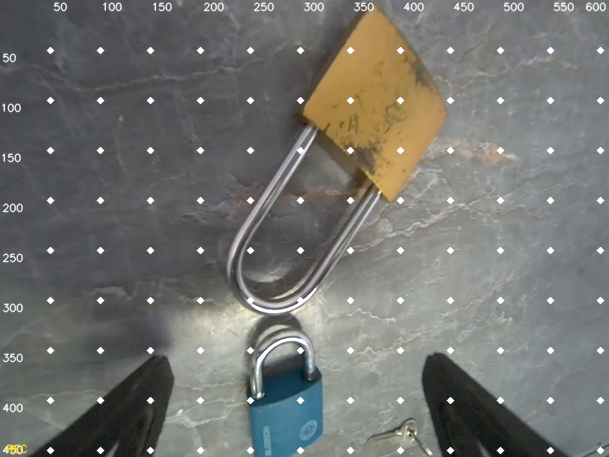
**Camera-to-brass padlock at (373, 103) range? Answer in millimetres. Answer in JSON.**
{"value_mm": 97}

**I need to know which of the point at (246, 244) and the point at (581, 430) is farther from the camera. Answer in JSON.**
{"value": "point at (581, 430)"}

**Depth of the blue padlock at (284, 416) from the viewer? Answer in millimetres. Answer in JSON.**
{"value_mm": 121}

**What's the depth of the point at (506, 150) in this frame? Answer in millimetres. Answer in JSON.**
{"value_mm": 161}

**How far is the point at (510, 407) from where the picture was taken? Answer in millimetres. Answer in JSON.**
{"value_mm": 253}

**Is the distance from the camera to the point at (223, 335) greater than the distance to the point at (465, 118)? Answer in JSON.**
{"value": false}

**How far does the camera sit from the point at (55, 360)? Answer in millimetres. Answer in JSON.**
{"value_mm": 89}

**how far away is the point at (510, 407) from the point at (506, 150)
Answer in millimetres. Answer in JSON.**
{"value_mm": 233}

